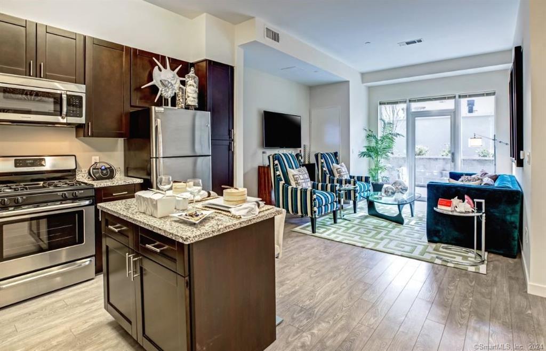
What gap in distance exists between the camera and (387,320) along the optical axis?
2.17 meters

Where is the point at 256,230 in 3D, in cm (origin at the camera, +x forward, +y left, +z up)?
(170, 9, -31)

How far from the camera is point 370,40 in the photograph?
494 cm

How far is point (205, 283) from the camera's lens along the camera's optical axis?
4.68 feet

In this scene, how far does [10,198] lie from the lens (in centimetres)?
236

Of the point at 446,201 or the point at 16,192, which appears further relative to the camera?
the point at 446,201

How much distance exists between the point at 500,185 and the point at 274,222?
10.3ft

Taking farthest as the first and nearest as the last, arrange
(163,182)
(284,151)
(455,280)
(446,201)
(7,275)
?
(284,151) > (446,201) > (455,280) > (7,275) > (163,182)

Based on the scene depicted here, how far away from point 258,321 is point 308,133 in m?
5.89

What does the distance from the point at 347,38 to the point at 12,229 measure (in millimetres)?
4870

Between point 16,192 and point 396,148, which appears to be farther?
point 396,148

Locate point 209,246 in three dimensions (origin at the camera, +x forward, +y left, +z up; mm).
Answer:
(1448, 305, -344)

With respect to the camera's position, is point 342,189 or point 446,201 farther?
point 342,189

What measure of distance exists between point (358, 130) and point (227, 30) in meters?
3.95

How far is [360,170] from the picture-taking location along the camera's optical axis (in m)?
7.16

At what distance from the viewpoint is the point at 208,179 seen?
146 inches

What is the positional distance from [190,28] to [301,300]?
363 centimetres

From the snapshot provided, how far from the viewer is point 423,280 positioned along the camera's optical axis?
280cm

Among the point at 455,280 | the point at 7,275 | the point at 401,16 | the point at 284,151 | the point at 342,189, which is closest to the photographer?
the point at 7,275

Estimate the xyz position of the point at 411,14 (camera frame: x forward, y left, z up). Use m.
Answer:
(3.99, -1.84, 2.14)

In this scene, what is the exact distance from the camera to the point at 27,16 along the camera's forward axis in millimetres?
2744

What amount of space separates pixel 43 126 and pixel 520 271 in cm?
488

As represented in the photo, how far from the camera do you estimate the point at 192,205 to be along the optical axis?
77.4 inches
